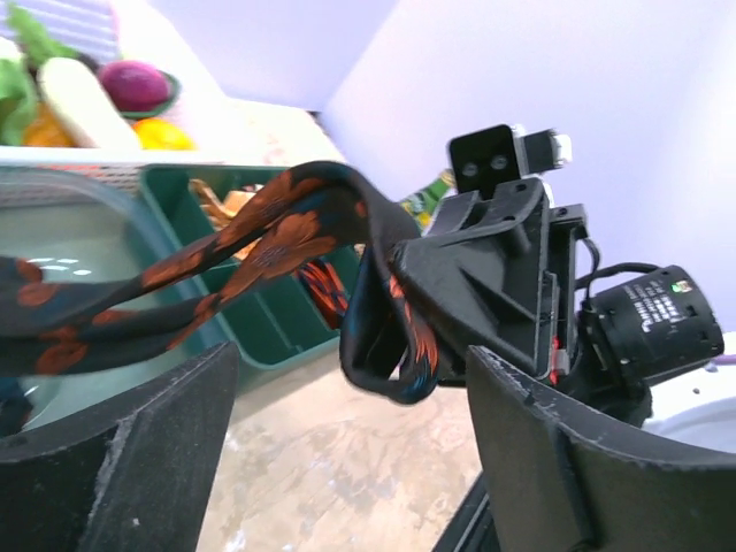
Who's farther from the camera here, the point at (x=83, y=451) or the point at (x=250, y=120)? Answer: The point at (x=250, y=120) is the more distant one.
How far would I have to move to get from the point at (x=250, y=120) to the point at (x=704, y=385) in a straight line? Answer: approx 0.72 m
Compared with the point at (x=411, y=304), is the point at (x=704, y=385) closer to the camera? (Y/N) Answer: N.
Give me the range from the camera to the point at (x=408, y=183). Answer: About 0.89 m from the camera.
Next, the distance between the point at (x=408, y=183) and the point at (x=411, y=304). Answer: Approximately 0.78 m.
